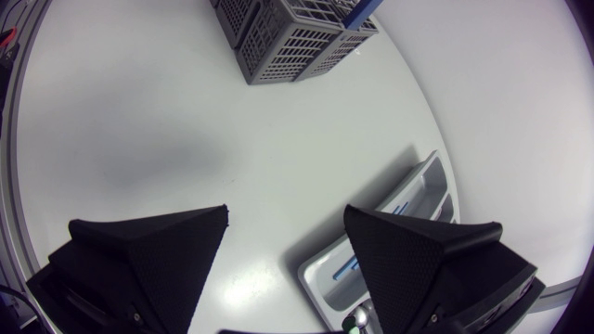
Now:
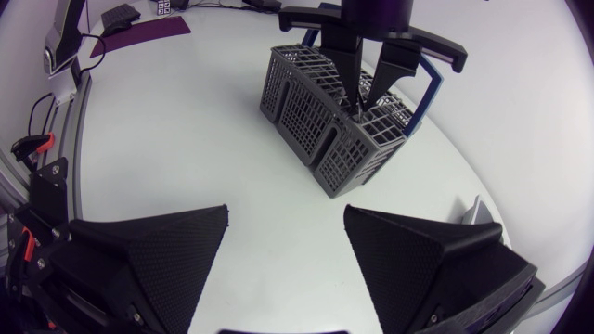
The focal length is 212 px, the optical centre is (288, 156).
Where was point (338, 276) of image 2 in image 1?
[228, 172]
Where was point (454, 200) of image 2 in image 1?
[406, 147]
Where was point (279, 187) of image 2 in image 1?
[194, 63]
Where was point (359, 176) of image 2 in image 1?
[280, 63]
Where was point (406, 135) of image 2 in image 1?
[345, 25]
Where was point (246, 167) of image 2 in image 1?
[168, 41]
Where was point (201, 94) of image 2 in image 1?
out of view
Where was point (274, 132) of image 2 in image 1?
[212, 15]
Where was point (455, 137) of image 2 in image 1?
[427, 90]
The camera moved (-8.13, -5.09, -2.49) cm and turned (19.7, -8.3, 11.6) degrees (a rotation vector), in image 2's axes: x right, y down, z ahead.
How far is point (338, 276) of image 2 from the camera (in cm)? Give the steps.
In image 1: (228, 172)
Lens distortion: too large to triangulate
Depth by eye ≈ 22.4 cm
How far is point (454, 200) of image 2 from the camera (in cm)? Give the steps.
In image 1: (406, 147)
Lens distortion: too large to triangulate
Depth by eye ≈ 37.3 cm
